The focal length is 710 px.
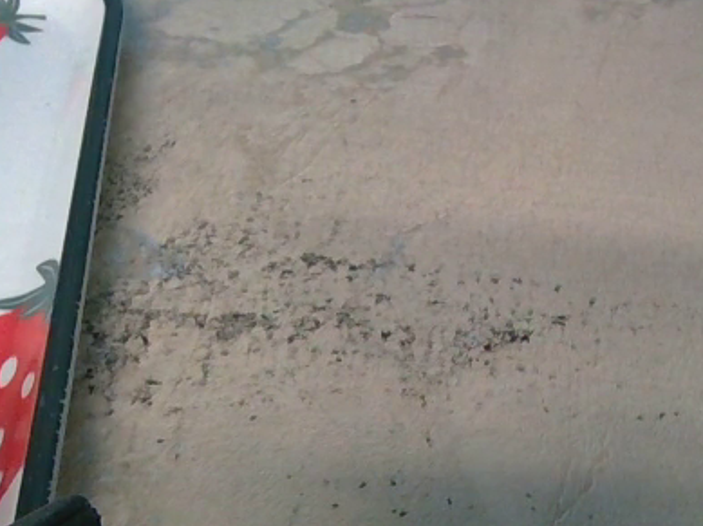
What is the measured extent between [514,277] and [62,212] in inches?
5.68

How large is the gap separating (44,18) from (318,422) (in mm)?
229

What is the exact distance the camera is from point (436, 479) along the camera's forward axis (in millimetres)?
182

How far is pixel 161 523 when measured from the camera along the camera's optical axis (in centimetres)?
17.6

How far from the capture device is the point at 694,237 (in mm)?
242

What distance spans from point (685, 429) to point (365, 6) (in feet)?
0.81

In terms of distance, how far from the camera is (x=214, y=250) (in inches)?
9.37

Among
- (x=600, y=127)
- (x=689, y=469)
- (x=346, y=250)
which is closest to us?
(x=689, y=469)

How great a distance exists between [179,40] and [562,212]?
0.18 metres

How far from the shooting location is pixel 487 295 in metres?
0.22

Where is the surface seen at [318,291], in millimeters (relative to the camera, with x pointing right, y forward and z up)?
(-10, 226, -9)

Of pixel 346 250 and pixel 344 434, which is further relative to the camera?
pixel 346 250

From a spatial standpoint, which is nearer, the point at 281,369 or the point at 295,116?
the point at 281,369

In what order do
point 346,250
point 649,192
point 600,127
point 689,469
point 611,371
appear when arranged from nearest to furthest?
point 689,469, point 611,371, point 346,250, point 649,192, point 600,127

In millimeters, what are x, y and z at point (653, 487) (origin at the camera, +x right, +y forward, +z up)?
(80, 179, -60)

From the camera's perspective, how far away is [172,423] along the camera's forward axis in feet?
0.64

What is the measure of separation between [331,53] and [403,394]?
0.18m

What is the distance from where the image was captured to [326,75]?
1.008 feet

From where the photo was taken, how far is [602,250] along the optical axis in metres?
0.24

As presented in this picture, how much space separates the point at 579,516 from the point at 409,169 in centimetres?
14.1

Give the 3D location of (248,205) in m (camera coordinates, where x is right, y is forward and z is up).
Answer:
(-0.035, 0.252, 0.020)

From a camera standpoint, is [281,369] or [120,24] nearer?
[281,369]

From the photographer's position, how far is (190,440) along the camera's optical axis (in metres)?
0.19
